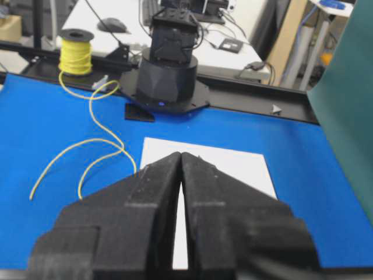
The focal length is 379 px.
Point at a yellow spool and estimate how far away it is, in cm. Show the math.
Position in the image: (76, 51)
Endpoints: (74, 75), (77, 29)
Size in the image = √((77 - 74)² + (75 - 29)²) = 46 px
Actual size ≈ 10.8 cm
Depth = focal length · actual size / size in the image = 379 · 10.8 / 46 = 89.0 cm
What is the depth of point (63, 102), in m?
0.77
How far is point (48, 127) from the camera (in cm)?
68.6
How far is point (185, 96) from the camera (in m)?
0.80
